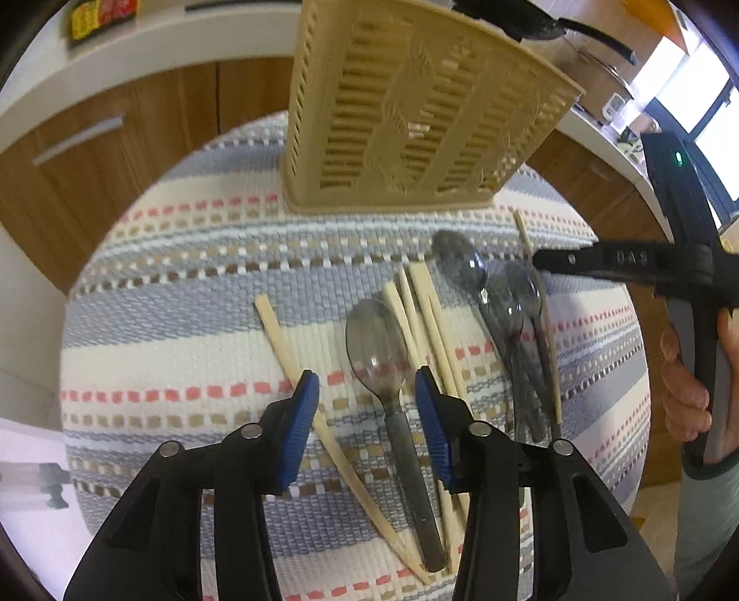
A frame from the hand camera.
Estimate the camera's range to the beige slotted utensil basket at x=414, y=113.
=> 124 mm, roughly.
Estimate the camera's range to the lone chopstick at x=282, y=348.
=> 140 mm, roughly.
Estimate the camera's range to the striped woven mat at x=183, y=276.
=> 141 mm, roughly.
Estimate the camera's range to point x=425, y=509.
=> 121 mm, roughly.
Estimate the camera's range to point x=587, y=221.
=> 731 mm, roughly.
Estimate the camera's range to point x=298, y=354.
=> 142 mm, roughly.
